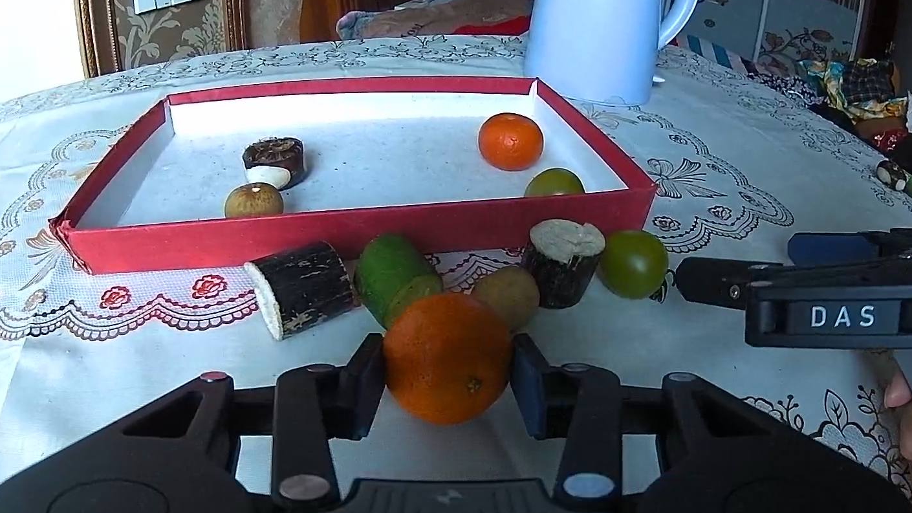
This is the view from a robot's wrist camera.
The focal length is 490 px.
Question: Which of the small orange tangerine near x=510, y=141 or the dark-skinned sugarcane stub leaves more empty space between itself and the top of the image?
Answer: the dark-skinned sugarcane stub

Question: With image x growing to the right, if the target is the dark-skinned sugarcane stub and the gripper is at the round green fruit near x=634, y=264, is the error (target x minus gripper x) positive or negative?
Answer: negative

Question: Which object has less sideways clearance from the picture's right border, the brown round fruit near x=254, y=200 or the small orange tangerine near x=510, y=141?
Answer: the small orange tangerine

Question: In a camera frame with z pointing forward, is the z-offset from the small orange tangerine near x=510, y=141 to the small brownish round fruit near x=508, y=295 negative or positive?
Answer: negative

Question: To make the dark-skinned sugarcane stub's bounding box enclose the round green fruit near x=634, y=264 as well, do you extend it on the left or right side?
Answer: right

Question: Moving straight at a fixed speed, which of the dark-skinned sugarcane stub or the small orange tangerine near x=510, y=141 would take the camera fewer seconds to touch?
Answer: the dark-skinned sugarcane stub

